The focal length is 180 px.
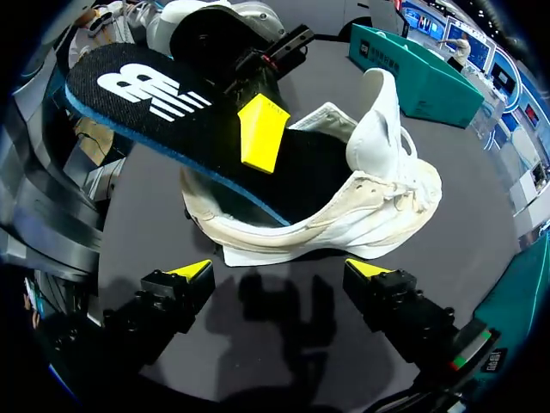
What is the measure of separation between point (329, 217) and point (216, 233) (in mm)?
78

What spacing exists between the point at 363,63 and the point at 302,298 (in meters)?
0.607

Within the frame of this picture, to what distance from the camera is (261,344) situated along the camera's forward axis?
0.144 metres

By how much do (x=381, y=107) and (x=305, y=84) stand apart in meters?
0.347

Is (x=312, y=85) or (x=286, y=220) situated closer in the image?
(x=286, y=220)

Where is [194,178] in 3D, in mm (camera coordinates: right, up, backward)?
(-53, 12, -106)

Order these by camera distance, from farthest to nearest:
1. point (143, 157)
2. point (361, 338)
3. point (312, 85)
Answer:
point (312, 85), point (143, 157), point (361, 338)

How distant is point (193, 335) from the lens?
146 mm

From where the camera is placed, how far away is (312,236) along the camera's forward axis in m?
0.117

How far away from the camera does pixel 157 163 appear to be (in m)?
0.266

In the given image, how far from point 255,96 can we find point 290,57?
6.4cm

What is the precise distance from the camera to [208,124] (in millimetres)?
76

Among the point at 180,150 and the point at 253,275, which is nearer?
the point at 180,150

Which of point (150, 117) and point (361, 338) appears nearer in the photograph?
point (150, 117)

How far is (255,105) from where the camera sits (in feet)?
0.285

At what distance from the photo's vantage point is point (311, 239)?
0.122 meters

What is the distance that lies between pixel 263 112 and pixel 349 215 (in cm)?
8.1

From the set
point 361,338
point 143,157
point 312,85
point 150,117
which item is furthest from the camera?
point 312,85

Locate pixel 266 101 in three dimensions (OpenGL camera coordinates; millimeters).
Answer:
(-6, 51, -88)

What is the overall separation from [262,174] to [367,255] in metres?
0.144

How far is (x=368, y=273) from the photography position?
8.4cm

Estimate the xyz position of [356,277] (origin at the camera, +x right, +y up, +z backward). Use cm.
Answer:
(4.5, -4.6, -9.1)

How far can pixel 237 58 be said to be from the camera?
11.5 cm
